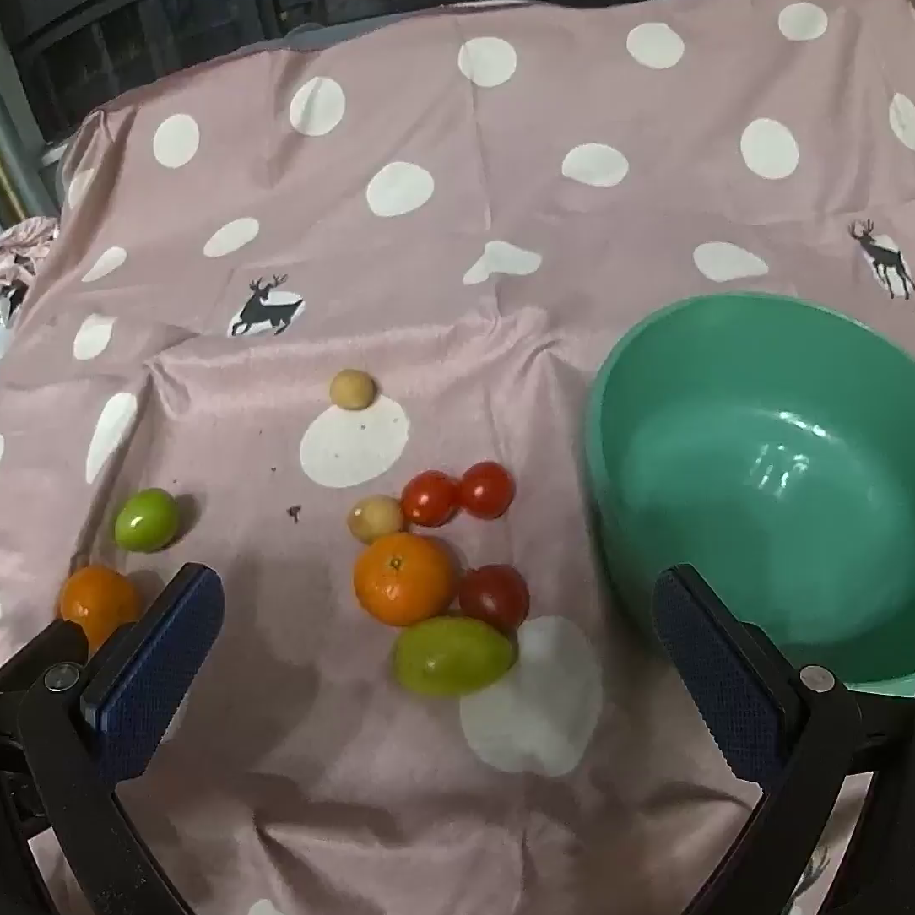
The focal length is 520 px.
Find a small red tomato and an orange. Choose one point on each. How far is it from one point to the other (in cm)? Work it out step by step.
Small red tomato: pixel (495, 595), depth ≈ 20.7 cm
Orange: pixel (401, 576), depth ≈ 20.8 cm
Difference in the image plane ≈ 4.0 cm
Depth difference = 20.8 - 20.7 = 0.1 cm
Distance = √(difference in the image plane² + depth difference²) = √(4.0² + 0.1²) = 4.0 cm
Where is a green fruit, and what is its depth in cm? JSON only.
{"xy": [443, 656], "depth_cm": 18.4}
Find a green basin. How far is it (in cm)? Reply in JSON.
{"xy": [767, 442], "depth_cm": 24.8}
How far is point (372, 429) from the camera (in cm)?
31.3
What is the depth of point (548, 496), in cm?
23.5
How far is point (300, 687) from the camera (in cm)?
20.9
